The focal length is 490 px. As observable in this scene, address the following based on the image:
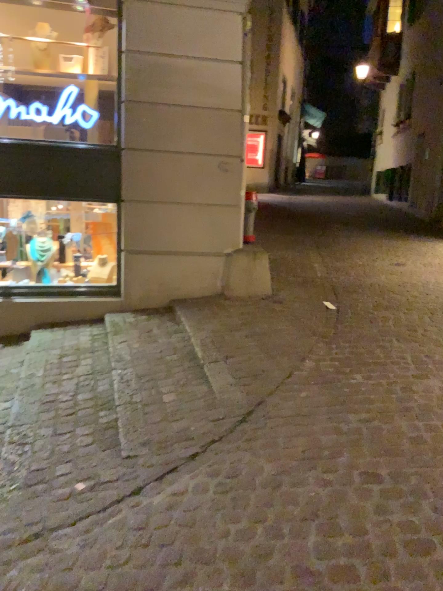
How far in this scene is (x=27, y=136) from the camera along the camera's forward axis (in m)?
4.43

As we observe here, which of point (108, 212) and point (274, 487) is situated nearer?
point (274, 487)

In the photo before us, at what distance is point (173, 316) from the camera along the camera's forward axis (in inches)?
177

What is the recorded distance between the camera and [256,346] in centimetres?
371

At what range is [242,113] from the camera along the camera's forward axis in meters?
4.64

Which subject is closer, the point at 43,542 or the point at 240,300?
the point at 43,542

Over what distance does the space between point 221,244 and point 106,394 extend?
2161 mm

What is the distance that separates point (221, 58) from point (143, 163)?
1205 millimetres

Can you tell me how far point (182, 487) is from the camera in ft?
7.31

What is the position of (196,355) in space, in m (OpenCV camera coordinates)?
(-0.18, 0.49, 3.62)

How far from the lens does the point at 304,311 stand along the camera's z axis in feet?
14.4

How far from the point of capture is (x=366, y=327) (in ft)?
13.2

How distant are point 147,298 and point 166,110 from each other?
1.76 metres

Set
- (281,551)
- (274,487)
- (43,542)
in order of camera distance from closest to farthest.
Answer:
(281,551) → (43,542) → (274,487)

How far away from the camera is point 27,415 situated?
9.91 ft

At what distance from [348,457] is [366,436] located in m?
0.21

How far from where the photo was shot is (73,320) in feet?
15.2

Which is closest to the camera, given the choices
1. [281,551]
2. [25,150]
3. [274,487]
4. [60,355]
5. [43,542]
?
[281,551]

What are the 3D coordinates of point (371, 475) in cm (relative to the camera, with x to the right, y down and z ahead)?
(66, 82, 216)

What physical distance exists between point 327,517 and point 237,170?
3505mm

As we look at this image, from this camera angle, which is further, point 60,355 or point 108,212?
point 108,212

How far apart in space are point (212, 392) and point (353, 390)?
2.85ft

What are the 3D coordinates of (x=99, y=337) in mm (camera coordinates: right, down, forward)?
(-1038, 411, 4199)
